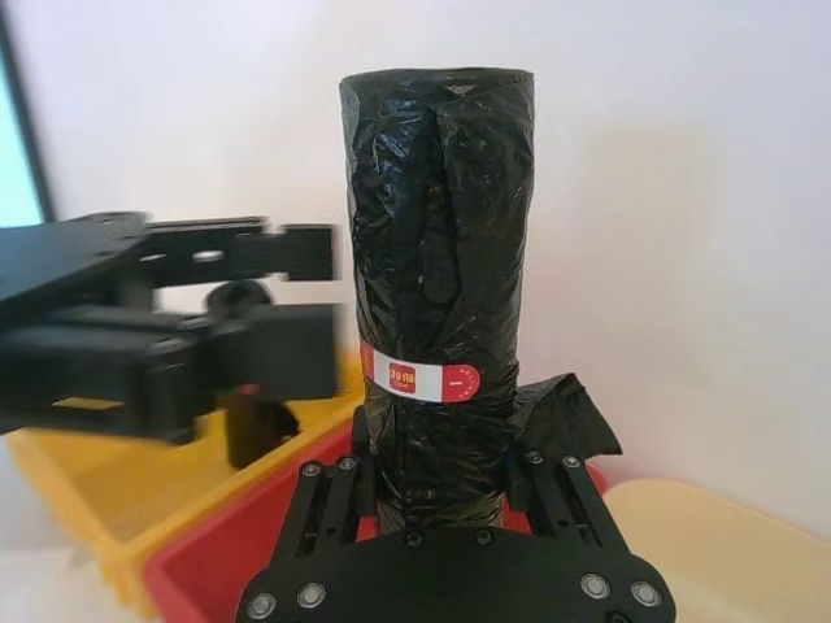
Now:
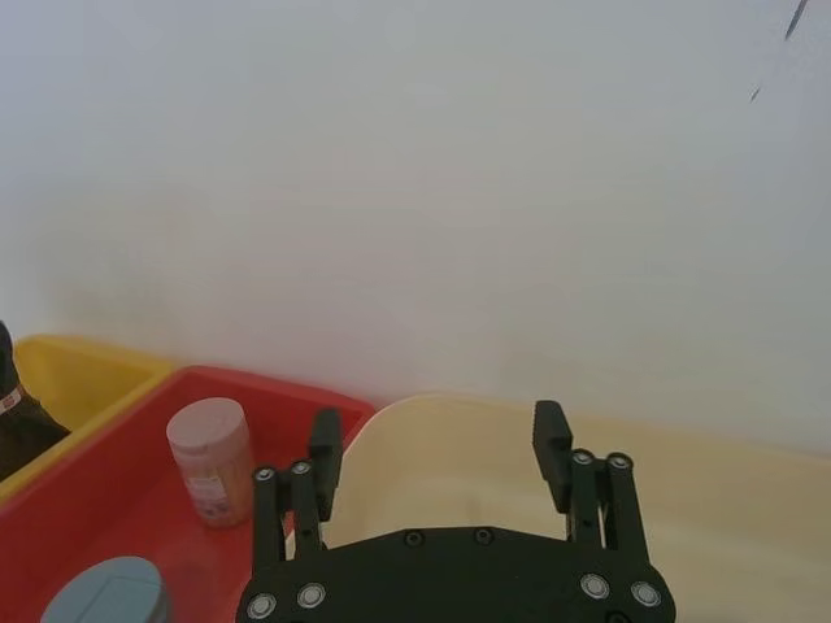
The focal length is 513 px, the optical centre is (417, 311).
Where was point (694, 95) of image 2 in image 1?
out of view
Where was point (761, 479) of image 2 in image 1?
out of view
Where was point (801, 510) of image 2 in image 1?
out of view
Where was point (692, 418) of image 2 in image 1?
out of view
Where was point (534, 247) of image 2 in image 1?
out of view
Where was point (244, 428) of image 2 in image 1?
hidden
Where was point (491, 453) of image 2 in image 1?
[721, 565]
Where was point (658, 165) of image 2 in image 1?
out of view
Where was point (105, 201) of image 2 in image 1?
hidden
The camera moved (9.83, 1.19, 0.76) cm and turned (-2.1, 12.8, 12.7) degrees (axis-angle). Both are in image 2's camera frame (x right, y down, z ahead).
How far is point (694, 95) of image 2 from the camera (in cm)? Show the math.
Same point in image 1: out of view, so can't triangulate
Estimated depth ≈ 23.4 cm
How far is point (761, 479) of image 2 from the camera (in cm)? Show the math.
Same point in image 1: out of view, so can't triangulate
Estimated depth ≈ 31.3 cm
